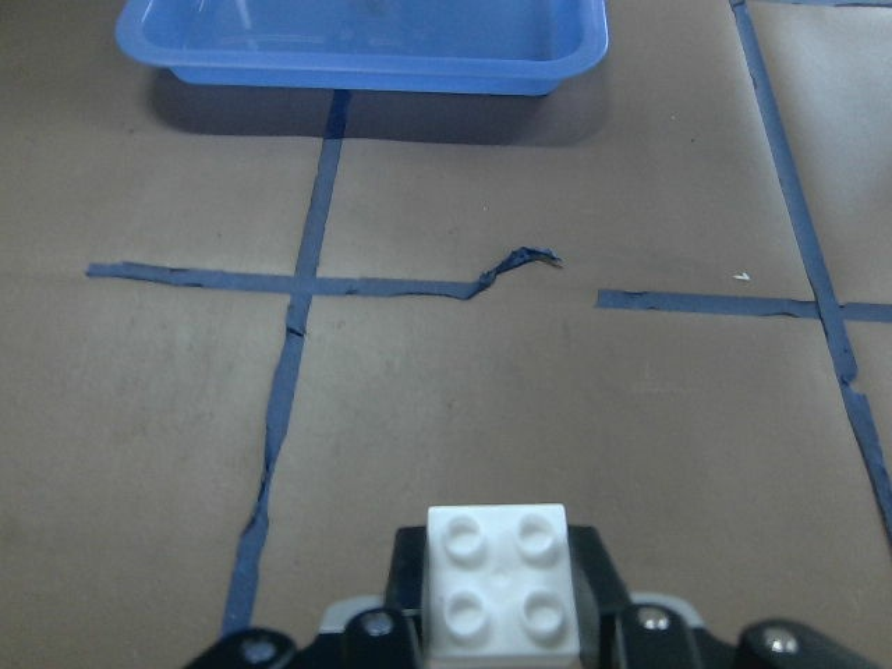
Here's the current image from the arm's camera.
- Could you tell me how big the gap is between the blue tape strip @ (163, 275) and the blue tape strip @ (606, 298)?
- 1.0 inches
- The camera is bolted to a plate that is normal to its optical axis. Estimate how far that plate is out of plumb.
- 59°
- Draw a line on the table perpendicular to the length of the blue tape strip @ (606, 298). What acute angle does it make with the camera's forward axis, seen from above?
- 3°
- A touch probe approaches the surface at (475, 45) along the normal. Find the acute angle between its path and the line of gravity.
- 1°
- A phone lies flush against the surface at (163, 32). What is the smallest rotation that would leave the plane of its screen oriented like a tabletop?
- 75°
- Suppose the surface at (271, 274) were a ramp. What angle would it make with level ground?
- 0°
